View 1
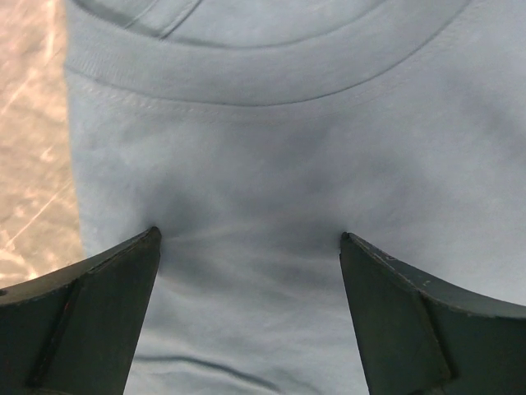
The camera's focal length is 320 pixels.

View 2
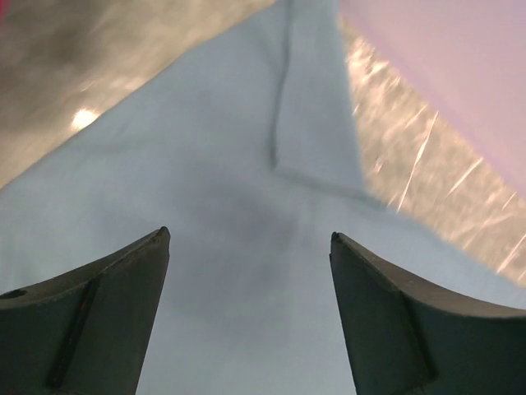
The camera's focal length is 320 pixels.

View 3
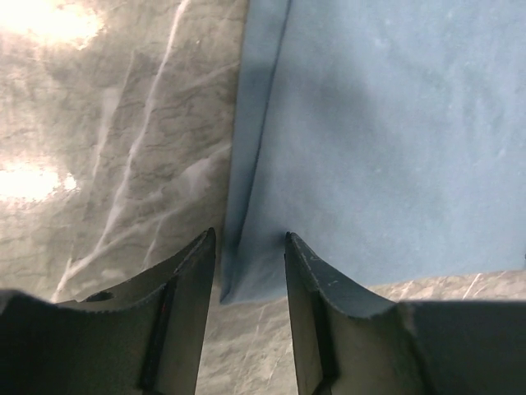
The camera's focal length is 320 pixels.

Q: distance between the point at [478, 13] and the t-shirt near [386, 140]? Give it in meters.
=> 0.079 m
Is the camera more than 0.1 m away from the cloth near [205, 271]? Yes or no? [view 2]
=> Yes
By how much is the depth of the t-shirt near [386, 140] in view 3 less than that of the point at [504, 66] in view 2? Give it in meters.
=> 0.103 m
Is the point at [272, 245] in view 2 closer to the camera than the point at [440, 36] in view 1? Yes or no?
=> No
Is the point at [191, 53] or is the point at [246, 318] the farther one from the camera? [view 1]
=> The point at [246, 318]
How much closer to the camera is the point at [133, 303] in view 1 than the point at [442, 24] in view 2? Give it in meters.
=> 0.142 m
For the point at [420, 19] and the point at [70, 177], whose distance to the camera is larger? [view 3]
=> The point at [420, 19]
